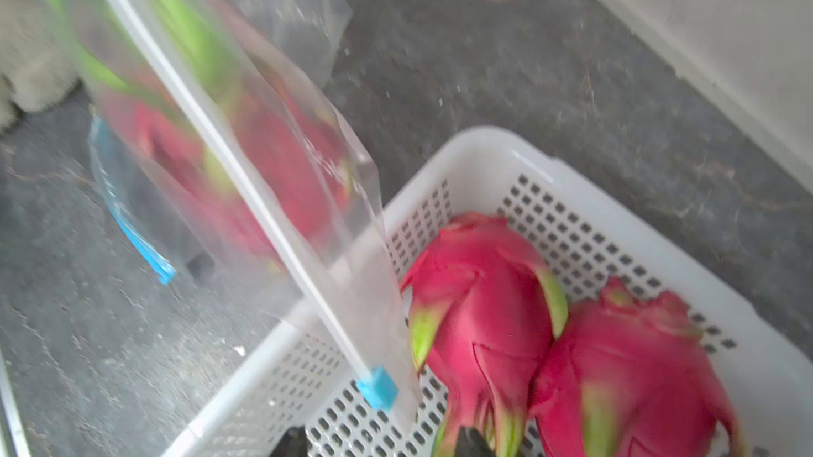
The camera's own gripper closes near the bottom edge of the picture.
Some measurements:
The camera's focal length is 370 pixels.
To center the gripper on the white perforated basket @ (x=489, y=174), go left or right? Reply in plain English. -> Right.
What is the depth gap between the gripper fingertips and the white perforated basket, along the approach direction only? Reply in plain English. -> Estimated 0.204 m.
